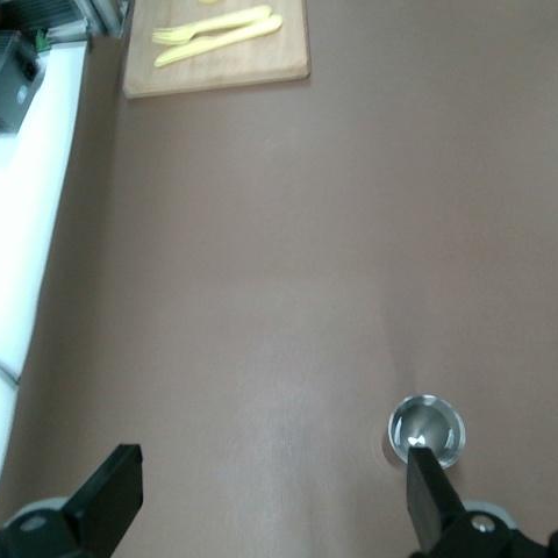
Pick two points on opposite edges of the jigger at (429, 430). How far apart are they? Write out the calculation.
Actual size ≈ 6.6 cm
Opposite edges: (389, 424), (466, 436)
Size in the image = √((466 - 389)² + (436 - 424)²) = 78 px
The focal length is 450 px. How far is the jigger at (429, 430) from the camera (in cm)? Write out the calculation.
Depth = focal length × actual size / size in the image = 450 × 6.6 / 78 = 38.1 cm
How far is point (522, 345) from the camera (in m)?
0.42
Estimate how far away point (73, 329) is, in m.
0.46
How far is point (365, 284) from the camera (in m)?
0.46
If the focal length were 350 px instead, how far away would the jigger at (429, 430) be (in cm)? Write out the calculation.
Depth = focal length × actual size / size in the image = 350 × 6.6 / 78 = 29.6 cm
